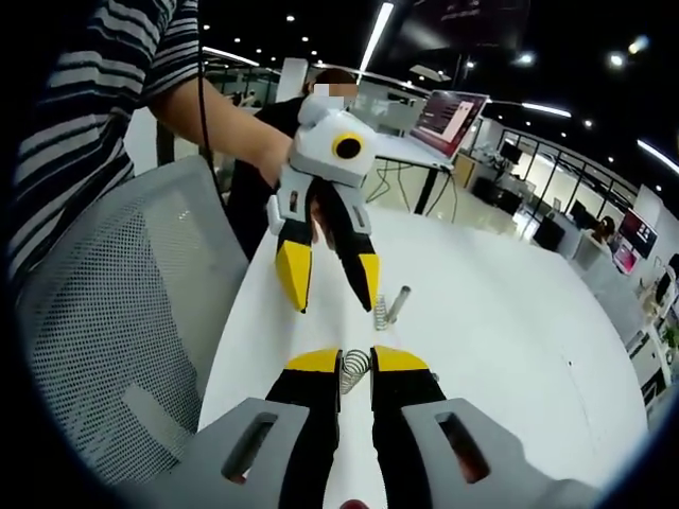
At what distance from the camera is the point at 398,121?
4.534 metres

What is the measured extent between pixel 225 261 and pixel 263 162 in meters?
0.138

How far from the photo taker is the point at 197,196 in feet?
0.716

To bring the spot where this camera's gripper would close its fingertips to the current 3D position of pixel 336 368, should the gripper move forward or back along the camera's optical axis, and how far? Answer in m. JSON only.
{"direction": "back", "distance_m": 0.039}

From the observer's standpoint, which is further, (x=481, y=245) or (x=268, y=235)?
(x=481, y=245)

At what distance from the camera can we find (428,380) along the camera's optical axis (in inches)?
2.82

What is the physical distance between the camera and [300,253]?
15.6 centimetres

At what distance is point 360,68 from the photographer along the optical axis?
393.5 centimetres

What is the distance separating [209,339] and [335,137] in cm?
25.3

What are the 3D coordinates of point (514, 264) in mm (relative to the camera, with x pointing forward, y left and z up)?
(500, -462, -32)

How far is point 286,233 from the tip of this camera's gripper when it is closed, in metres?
0.096

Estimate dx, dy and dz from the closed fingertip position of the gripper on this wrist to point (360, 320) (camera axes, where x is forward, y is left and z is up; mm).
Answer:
(147, -12, -23)

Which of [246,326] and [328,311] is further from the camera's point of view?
[328,311]

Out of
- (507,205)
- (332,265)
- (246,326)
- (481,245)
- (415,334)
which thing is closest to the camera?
(246,326)

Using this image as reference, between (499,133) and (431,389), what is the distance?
6407mm

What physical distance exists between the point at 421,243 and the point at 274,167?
0.352 m

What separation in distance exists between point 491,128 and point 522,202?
2097 millimetres

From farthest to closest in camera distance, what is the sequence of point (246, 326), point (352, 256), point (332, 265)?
point (332, 265)
point (246, 326)
point (352, 256)

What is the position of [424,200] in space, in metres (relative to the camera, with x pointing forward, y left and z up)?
(0.824, -0.301, 0.203)

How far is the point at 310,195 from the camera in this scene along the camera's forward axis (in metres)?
0.202

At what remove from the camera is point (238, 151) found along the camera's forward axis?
0.784 feet

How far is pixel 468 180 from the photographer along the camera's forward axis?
3862 mm

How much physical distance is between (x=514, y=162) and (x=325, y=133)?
490.9 cm

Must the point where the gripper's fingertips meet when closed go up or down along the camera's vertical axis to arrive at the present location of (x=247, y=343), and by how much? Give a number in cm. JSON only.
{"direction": "down", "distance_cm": 3.6}

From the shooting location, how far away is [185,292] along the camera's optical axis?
0.636 ft

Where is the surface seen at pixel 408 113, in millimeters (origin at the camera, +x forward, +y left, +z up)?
(4444, -1449, 3281)
